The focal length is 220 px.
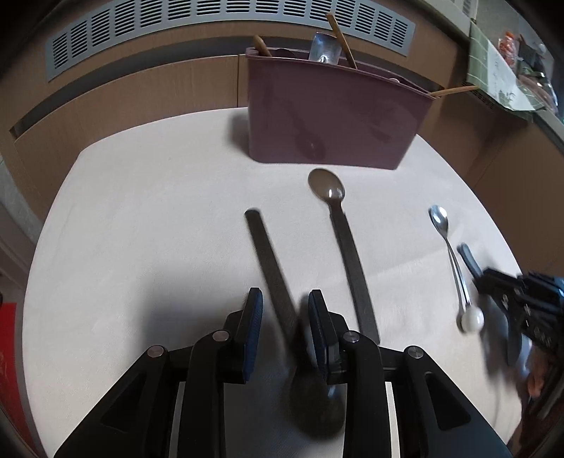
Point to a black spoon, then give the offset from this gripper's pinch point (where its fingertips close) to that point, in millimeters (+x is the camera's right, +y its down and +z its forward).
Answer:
(271, 261), offset (-7, -19, 13)

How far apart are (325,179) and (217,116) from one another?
18.5 cm

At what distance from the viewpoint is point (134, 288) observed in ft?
0.388

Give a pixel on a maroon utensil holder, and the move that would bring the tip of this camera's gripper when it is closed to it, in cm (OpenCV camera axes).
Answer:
[328,112], offset (3.9, -14.3, 3.2)

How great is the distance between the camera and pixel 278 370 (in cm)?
10.4

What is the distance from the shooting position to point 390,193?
0.201m

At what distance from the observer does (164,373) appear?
56 millimetres

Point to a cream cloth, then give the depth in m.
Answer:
(158, 229), 0.147 m

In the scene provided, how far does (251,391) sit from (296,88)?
8.17 inches

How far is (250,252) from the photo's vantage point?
0.146 metres

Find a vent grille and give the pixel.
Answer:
(209, 10)

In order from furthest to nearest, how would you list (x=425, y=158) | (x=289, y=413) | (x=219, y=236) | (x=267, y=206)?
(x=425, y=158) > (x=267, y=206) > (x=219, y=236) > (x=289, y=413)

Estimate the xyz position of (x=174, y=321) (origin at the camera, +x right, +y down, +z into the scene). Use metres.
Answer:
(-0.065, 0.050, 0.112)

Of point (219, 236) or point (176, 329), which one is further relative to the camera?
point (219, 236)

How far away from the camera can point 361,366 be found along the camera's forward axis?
6.0 cm

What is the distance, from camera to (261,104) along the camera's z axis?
0.500 feet

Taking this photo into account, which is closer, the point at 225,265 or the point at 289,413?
the point at 289,413

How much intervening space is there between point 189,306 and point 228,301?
2.5cm

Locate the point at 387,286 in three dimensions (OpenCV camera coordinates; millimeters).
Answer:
(76, 35, 141)

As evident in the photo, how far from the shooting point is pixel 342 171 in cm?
21.1

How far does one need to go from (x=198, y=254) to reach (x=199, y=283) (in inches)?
0.85
